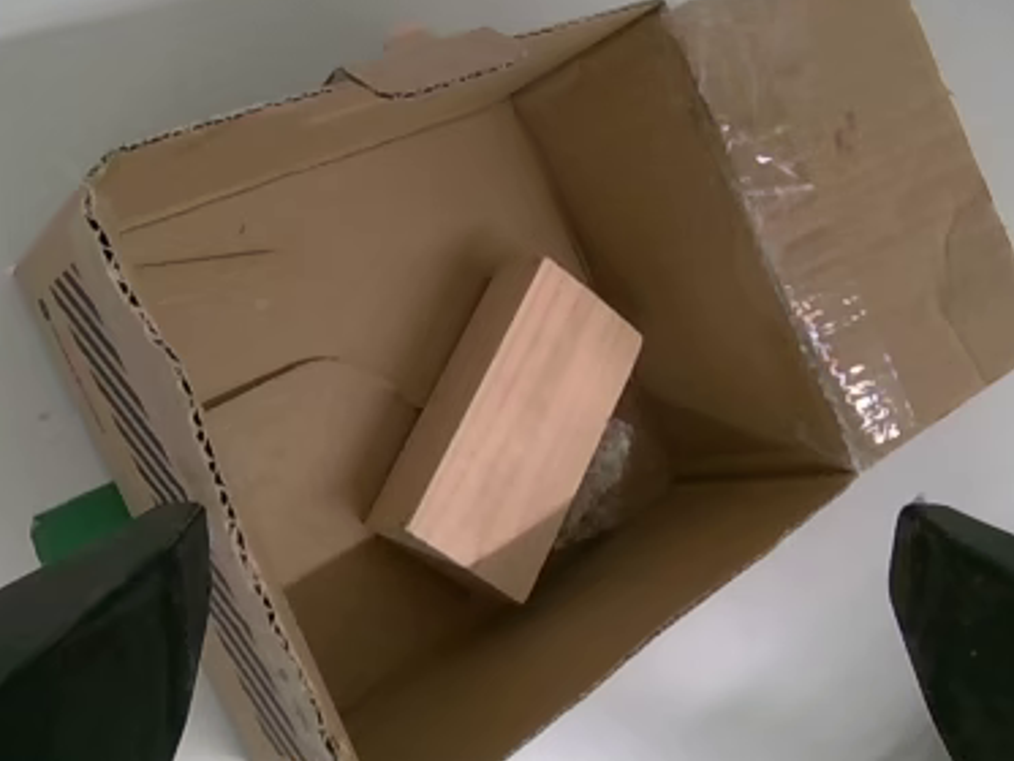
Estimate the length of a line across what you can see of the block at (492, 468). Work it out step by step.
Real size ≈ 12.7 cm
Endpoints: (443, 567), (583, 287)
Size in the image = sqrt((583 - 443)^2 + (567 - 287)^2) = 313 px
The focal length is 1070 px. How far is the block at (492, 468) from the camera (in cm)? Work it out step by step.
Depth = focal length * real size / size in the image = 1070 * 12.7 / 313 = 43.4 cm
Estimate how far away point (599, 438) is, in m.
0.436
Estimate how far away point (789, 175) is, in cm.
39.8
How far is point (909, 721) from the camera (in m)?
0.571
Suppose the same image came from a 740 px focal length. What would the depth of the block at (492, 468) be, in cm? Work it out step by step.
Depth = focal length * real size / size in the image = 740 * 12.7 / 313 = 30.0 cm
